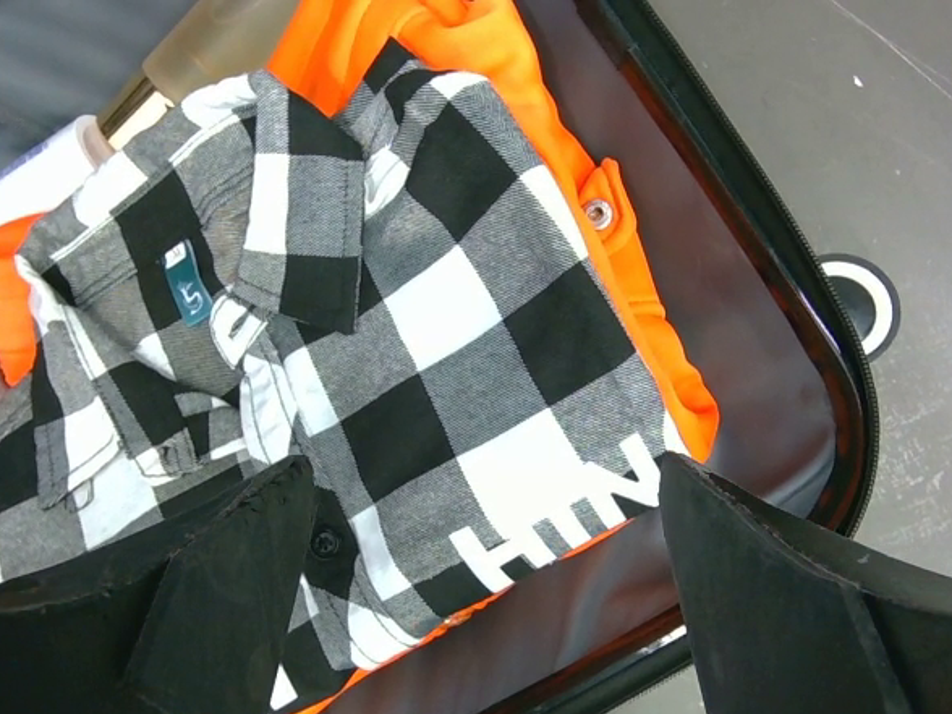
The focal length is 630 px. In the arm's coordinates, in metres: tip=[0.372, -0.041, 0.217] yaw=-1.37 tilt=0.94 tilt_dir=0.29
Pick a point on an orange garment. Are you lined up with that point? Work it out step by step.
Orange garment: pixel (332, 39)
Spot straight below the gripper: (510, 458)
Gap right in the picture ≈ -0.077 m
Gap up in the picture ≈ 0.175 m
Picture right, in the arm's axes = (cos(yaw), sin(yaw)) = (cos(-1.37), sin(-1.37)) = (0.199, -0.980)
Picture up, in the arm's axes = (-sin(yaw), cos(yaw)) = (0.980, 0.199)
Move = gap right · picture right + gap up · picture up = -0.077 · (0.199, -0.980) + 0.175 · (0.980, 0.199) = (0.156, 0.110) m
New position = tip + move = (0.372, -0.041) + (0.156, 0.110) = (0.528, 0.069) m
Distance to move = √(0.156² + 0.110²) = 0.191 m
Lined up (within 0.02 m)? 0.191 ≥ 0.02, so no
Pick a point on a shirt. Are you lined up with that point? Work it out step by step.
Shirt: pixel (361, 292)
Spot straight below the gripper: (510, 458)
Gap right in the picture ≈ -0.060 m
Gap up in the picture ≈ 0.064 m
Picture right, in the arm's axes = (cos(yaw), sin(yaw)) = (cos(-1.37), sin(-1.37)) = (0.199, -0.980)
Picture up, in the arm's axes = (-sin(yaw), cos(yaw)) = (0.980, 0.199)
Move = gap right · picture right + gap up · picture up = -0.060 · (0.199, -0.980) + 0.064 · (0.980, 0.199) = (0.051, 0.072) m
New position = tip + move = (0.372, -0.041) + (0.051, 0.072) = (0.423, 0.031) m
Distance to move = √(0.051² + 0.072²) = 0.088 m
Lined up (within 0.02 m)? 0.088 ≥ 0.02, so no
